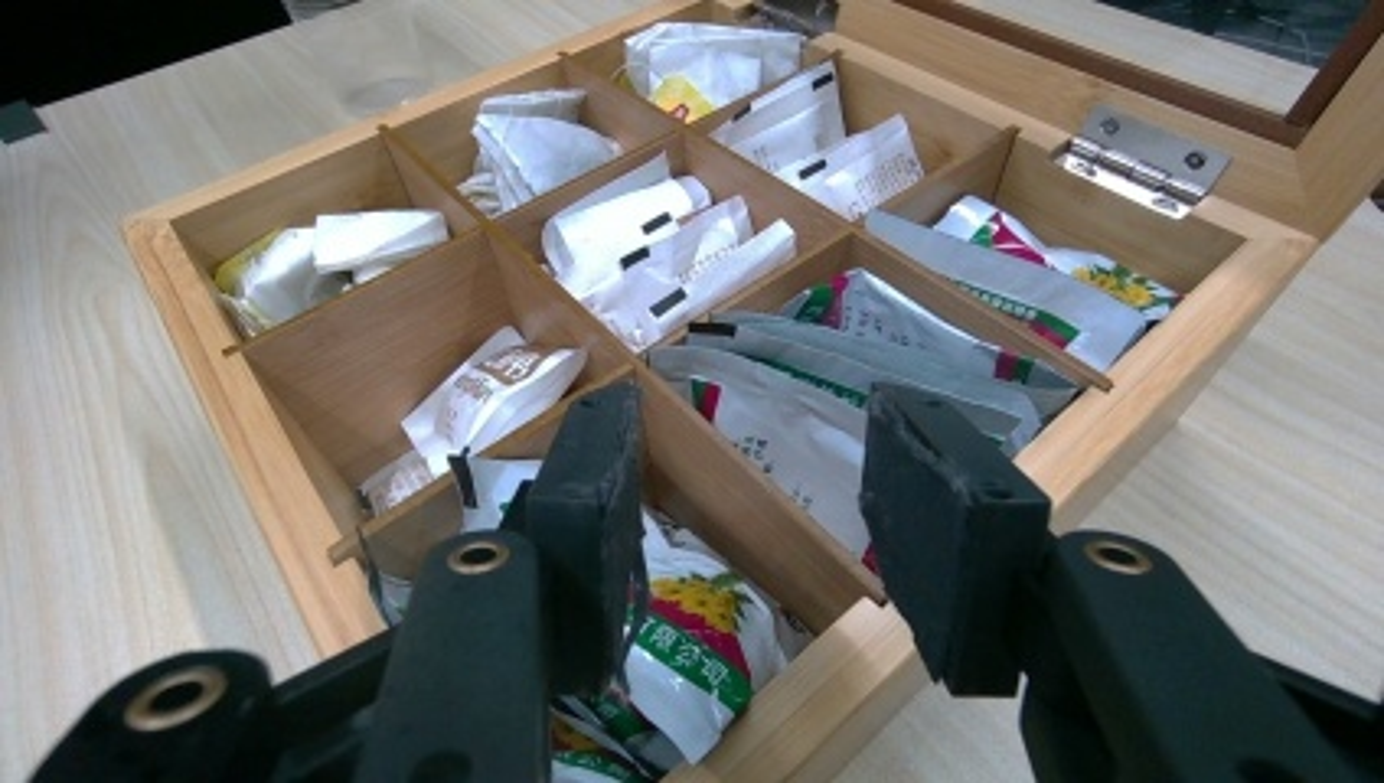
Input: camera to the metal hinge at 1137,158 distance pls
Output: 19.6 cm.
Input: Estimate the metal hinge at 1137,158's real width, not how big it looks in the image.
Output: 2.0 cm.
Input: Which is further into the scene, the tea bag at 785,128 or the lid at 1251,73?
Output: The lid.
